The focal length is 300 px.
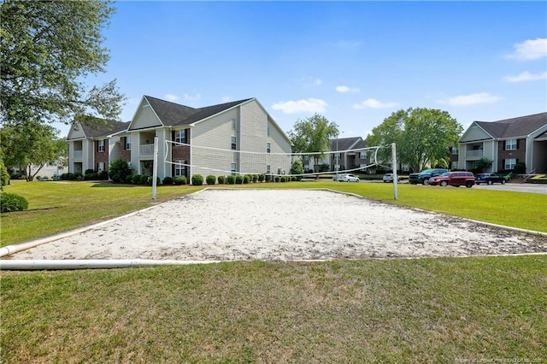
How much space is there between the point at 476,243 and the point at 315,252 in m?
3.30

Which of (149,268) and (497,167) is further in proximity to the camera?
(497,167)

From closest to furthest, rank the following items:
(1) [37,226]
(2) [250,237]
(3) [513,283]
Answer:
(3) [513,283] < (2) [250,237] < (1) [37,226]

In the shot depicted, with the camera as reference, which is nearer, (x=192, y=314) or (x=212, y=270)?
(x=192, y=314)

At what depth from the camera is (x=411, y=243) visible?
5746 millimetres

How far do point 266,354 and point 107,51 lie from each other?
491 inches

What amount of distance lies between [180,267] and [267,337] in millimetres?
1878

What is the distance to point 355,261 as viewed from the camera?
4457 millimetres

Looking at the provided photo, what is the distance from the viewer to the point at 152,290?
11.6 feet

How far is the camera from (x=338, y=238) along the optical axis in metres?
6.05

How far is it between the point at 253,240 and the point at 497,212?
8718mm

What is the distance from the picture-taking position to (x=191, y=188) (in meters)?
20.8

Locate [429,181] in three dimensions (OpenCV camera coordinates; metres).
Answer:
(15.08, -0.04, 28.62)

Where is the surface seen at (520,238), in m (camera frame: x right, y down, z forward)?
(5.06, 1.16, 6.05)

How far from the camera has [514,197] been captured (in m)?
15.1

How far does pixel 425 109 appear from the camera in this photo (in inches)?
1933

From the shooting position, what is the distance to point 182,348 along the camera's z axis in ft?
8.68

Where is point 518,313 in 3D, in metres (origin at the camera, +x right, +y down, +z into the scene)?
(2.61, 1.40, 3.16)

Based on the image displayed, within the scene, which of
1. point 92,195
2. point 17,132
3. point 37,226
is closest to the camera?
point 37,226

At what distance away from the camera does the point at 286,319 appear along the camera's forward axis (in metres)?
3.05

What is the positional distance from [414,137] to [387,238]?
46860 mm

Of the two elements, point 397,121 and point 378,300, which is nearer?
point 378,300

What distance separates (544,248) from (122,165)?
33.2 meters
